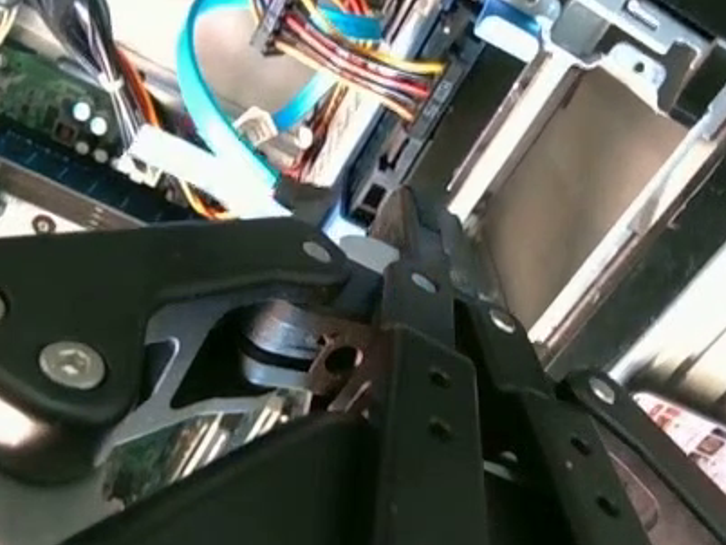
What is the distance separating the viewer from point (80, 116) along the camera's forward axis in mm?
332

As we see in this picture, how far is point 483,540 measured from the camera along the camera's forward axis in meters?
0.071

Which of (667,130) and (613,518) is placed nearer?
(613,518)

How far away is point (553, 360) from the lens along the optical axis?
0.708 ft

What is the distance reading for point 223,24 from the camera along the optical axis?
1.104 ft

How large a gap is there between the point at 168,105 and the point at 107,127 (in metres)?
0.031

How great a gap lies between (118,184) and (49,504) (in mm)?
294

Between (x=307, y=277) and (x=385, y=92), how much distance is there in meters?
0.096

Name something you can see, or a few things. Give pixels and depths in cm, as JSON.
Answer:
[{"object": "disk", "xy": [470, 101], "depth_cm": 20.0}]

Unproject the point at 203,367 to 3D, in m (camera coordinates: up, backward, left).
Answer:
(-0.014, -0.107, 0.024)

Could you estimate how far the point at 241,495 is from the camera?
0.072m

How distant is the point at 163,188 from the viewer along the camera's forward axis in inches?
13.70

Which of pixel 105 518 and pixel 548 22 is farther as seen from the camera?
pixel 548 22

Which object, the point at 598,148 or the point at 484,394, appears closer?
the point at 484,394

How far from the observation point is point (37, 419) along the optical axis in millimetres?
67

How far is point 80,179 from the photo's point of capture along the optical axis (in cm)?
33.4

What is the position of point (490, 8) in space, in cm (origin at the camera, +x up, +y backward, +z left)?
(6.7, -18.2, -3.2)

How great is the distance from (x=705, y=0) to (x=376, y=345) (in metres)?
0.124
